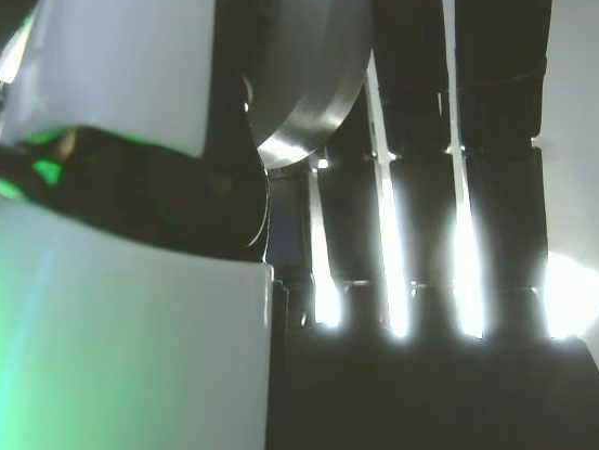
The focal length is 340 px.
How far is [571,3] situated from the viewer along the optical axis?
22.7 cm

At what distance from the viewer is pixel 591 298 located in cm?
25.4

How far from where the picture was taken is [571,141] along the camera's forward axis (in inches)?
9.64

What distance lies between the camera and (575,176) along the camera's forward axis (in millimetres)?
247

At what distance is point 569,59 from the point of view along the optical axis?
0.24m

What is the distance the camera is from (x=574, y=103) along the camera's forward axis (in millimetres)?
239
